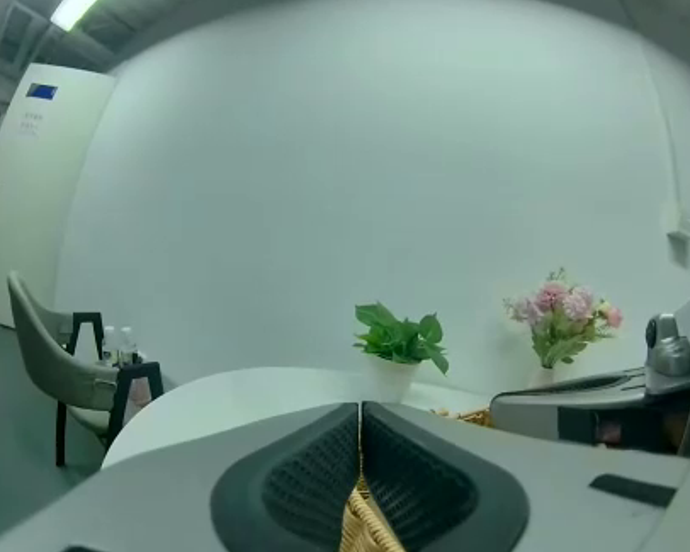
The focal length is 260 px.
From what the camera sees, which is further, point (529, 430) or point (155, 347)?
point (155, 347)

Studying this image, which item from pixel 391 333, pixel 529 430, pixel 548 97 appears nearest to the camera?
pixel 529 430

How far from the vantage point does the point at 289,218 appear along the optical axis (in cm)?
77.8

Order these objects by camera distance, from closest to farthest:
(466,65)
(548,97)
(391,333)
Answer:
(391,333), (548,97), (466,65)

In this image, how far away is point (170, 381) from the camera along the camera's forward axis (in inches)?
34.75

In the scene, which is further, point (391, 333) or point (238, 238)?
point (238, 238)

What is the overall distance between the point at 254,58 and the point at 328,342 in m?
1.214

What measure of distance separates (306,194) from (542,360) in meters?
0.762

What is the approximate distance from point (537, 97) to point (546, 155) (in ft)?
0.707

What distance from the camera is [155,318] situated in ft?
3.042

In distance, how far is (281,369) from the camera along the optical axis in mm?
513

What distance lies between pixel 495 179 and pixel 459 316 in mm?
391

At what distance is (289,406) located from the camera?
1.250 feet

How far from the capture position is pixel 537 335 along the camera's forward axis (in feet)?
1.481

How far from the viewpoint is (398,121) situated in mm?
703

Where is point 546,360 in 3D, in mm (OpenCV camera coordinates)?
(427, 181, 442)

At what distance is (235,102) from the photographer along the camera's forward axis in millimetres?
901

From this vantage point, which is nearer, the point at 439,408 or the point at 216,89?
the point at 439,408

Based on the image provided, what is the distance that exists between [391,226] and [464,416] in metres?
0.514

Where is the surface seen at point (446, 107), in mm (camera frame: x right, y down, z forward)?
(300, -513, 665)

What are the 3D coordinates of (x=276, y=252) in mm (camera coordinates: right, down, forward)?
(-213, -74, 782)

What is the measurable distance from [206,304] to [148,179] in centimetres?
72.7

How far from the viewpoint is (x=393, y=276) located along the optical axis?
0.676m
